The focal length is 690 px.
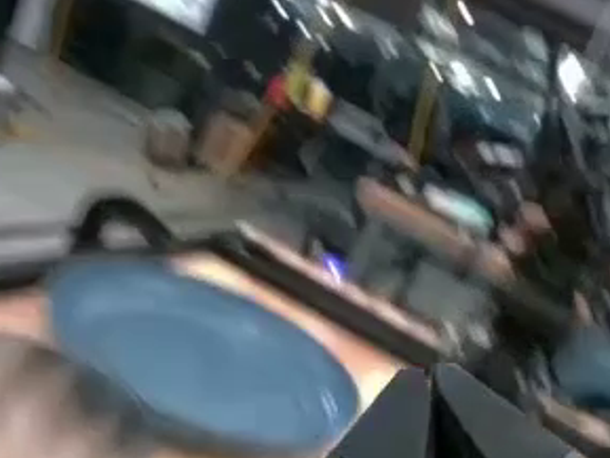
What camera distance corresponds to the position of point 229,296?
0.640m

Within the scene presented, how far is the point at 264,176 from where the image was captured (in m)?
5.102

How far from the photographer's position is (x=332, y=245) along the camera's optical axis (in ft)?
10.109

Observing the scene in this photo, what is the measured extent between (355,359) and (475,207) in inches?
65.92

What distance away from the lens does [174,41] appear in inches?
200.49

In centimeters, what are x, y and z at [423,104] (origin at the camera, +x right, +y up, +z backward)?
(78.8, 81.3, -451.2)

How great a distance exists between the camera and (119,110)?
5.436m

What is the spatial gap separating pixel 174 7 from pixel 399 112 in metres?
1.703

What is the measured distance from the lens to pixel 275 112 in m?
4.882

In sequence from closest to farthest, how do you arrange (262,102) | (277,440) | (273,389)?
(277,440) → (273,389) → (262,102)

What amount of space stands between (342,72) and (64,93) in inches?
84.68

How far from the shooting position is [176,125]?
5.158 meters

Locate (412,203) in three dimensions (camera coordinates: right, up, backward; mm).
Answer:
(349, 79, -2181)

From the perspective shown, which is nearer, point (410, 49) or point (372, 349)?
point (372, 349)

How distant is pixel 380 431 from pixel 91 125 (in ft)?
17.617

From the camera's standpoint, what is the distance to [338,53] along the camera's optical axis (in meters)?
4.617

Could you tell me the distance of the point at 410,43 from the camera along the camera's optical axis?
4.484 meters

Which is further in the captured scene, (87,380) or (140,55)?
(140,55)

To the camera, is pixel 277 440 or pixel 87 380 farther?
pixel 277 440

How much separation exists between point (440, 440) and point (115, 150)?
4988mm

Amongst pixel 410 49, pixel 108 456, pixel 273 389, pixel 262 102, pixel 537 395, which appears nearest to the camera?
pixel 108 456

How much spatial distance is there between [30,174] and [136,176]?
0.888 meters

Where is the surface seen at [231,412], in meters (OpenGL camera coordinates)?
(-0.053, -0.135, -0.500)
